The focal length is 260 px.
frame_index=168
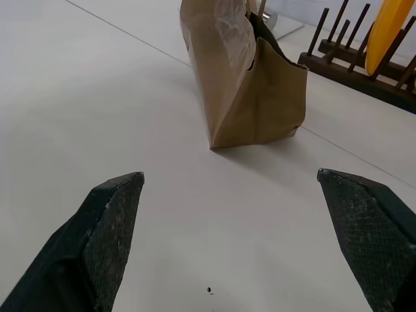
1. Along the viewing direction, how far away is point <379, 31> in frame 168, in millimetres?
That's 357mm.
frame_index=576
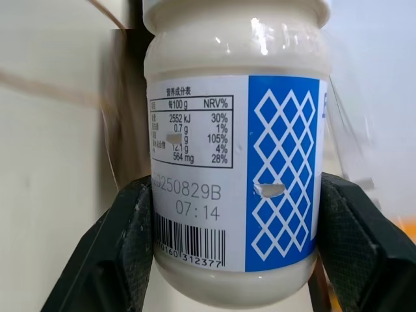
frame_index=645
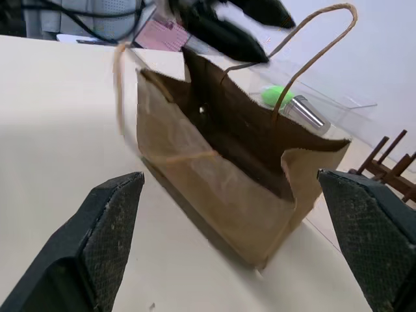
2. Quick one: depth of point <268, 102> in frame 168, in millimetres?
Around 241mm.
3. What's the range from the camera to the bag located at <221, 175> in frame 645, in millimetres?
Maybe 225mm.
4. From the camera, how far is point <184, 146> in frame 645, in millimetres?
237mm, roughly.
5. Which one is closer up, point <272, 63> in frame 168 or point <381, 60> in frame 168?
It's point <272, 63> in frame 168.
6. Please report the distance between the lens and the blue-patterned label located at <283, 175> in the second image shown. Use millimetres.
Maybe 65mm.
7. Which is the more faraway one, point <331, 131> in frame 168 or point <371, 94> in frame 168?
Point <371, 94> in frame 168 is the farther one.
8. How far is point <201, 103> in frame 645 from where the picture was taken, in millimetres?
Looks like 293mm.
